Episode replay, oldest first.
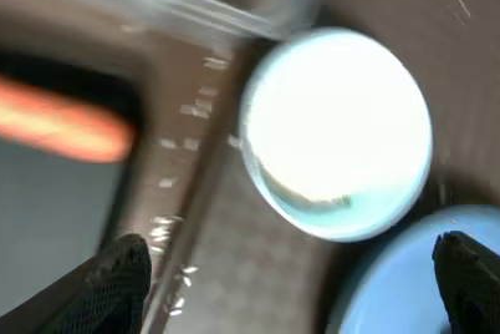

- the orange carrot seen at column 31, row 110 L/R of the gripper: left
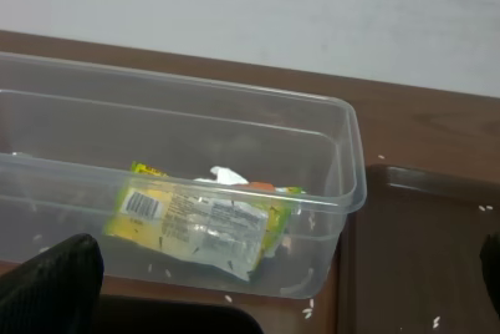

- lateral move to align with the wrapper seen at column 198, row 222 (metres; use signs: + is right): -0.056
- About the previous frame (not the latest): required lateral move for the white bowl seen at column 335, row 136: right
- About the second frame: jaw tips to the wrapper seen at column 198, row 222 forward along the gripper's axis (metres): 0.113
